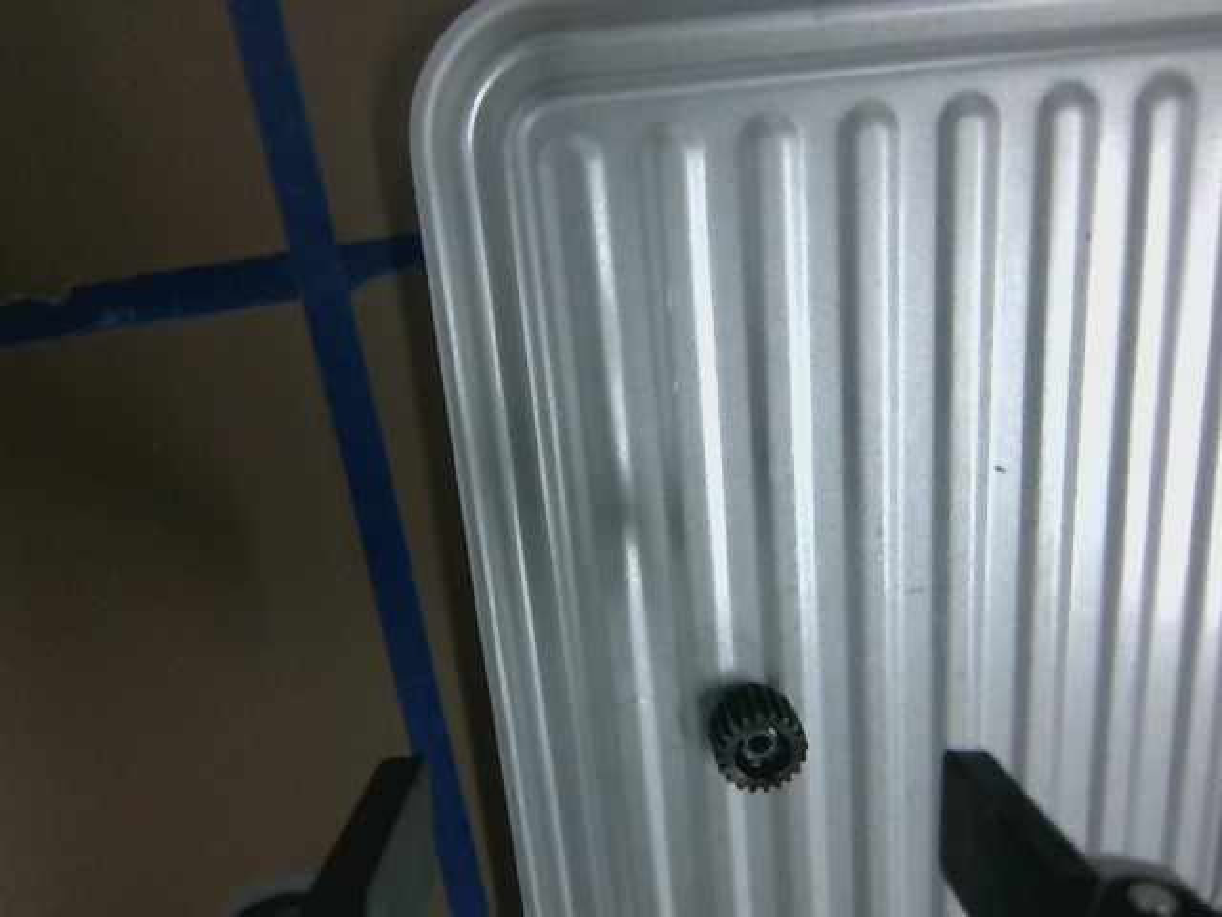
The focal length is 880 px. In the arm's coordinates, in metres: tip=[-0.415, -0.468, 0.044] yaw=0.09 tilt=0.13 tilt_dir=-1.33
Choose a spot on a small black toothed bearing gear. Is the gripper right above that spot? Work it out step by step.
Small black toothed bearing gear: at (757, 736)
Going straight down, the gripper lands at: (663, 664)
Gap right in the picture ~ 0.022 m
Gap up in the picture ~ -0.016 m
Picture right, in the arm's axes = (cos(yaw), sin(yaw)) = (cos(0.09), sin(0.09)) = (0.996, 0.090)
Picture up, in the arm's axes = (-sin(yaw), cos(yaw)) = (-0.090, 0.996)
Move = gap right * picture right + gap up * picture up = 0.022 * (0.996, 0.090) + (-0.016) * (-0.090, 0.996) = (0.023, -0.014) m
Target = tip + move = (-0.415, -0.468) + (0.023, -0.014) = (-0.392, -0.482) m
Distance to move = sqrt(0.023**2 + (-0.014)**2) = 0.027 m
Lined up (within 0.02 m)? 0.027 >= 0.02, so no
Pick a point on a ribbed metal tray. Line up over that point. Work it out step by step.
Ribbed metal tray: at (829, 310)
Going straight down, the gripper lands at: (663, 664)
Gap right in the picture ~ 0.036 m
Gap up in the picture ~ 0.082 m
Picture right, in the arm's axes = (cos(yaw), sin(yaw)) = (cos(0.09), sin(0.09)) = (0.996, 0.090)
Picture up, in the arm's axes = (-sin(yaw), cos(yaw)) = (-0.090, 0.996)
Move = gap right * picture right + gap up * picture up = 0.036 * (0.996, 0.090) + 0.082 * (-0.090, 0.996) = (0.028, 0.085) m
Target = tip + move = (-0.415, -0.468) + (0.028, 0.085) = (-0.387, -0.383) m
Distance to move = sqrt(0.028**2 + 0.085**2) = 0.089 m
Lined up before the move (within 0.02 m)? 0.089 >= 0.02, so no
